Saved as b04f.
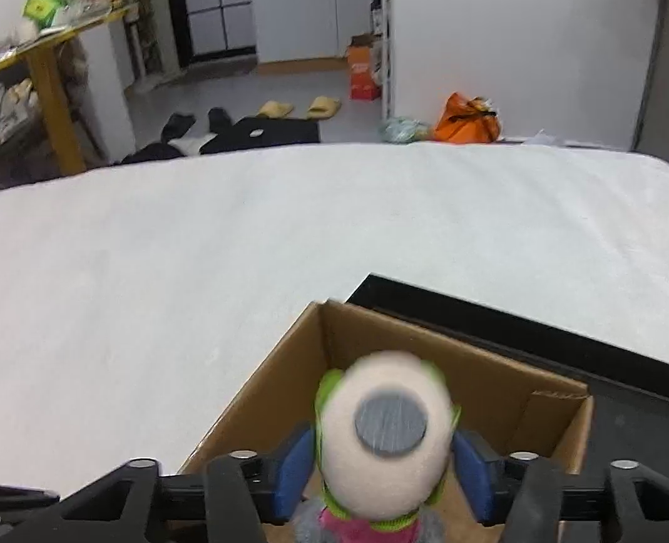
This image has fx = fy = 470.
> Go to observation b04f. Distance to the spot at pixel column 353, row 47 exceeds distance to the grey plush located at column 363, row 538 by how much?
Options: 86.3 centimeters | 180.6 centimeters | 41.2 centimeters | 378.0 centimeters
180.6 centimeters
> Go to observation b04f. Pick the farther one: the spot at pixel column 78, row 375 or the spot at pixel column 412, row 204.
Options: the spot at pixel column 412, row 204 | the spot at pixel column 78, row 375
the spot at pixel column 412, row 204
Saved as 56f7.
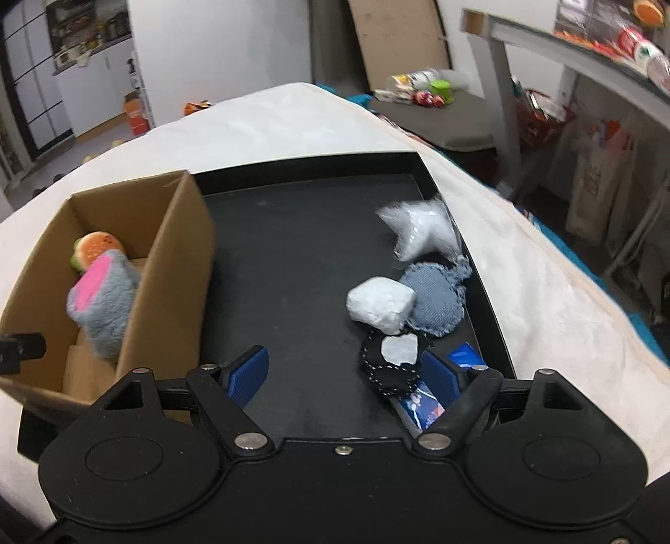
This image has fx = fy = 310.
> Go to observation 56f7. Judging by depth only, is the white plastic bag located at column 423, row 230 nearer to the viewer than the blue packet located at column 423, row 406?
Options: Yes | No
No
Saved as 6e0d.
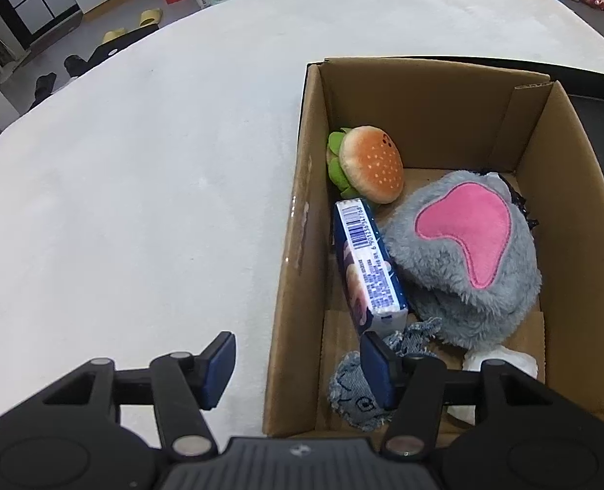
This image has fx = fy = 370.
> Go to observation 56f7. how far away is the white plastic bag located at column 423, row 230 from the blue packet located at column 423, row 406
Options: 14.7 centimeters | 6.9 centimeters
14.7 centimeters
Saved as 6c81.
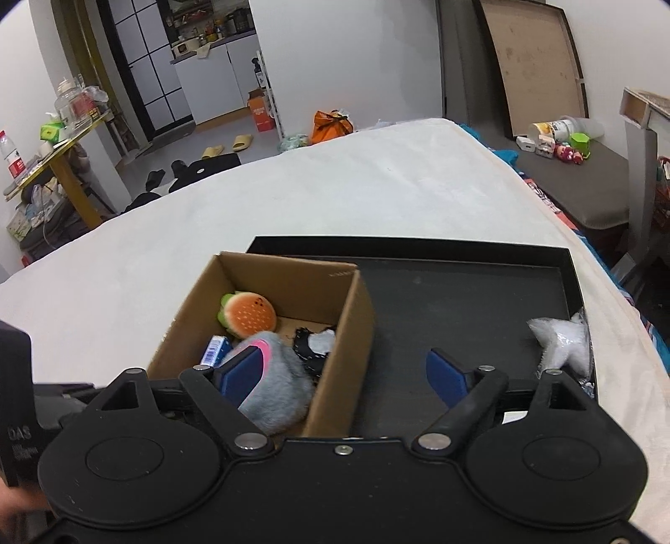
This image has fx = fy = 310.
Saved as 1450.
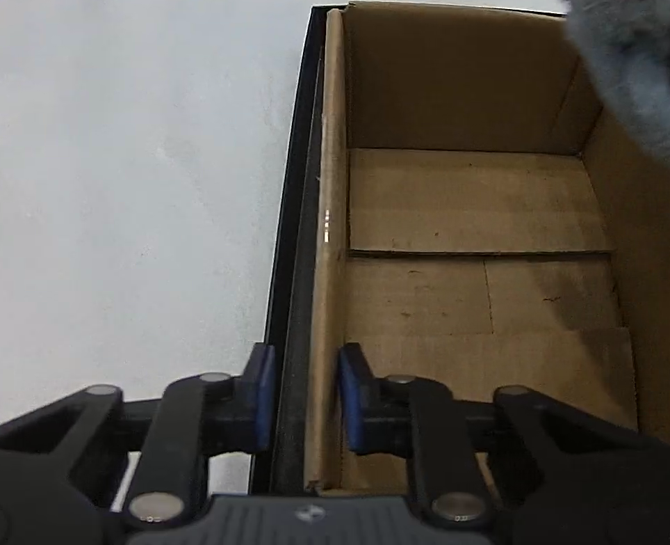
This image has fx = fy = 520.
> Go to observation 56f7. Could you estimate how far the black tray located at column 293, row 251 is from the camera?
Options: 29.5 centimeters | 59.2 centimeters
29.5 centimeters
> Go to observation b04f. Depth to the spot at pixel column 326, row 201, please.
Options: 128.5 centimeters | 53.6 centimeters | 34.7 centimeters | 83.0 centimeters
53.6 centimeters
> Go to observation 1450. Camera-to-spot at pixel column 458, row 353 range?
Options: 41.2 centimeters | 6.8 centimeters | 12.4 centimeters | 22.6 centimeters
22.6 centimeters
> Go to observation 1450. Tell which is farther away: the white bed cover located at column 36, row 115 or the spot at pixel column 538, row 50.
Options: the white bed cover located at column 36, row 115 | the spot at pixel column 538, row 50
the white bed cover located at column 36, row 115
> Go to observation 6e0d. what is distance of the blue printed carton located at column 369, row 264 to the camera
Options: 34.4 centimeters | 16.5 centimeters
16.5 centimeters
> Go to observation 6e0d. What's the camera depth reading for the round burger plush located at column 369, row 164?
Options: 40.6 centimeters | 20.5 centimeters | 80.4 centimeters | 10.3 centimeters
20.5 centimeters
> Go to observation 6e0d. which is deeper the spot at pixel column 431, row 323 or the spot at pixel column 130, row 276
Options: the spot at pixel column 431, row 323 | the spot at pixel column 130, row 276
the spot at pixel column 130, row 276
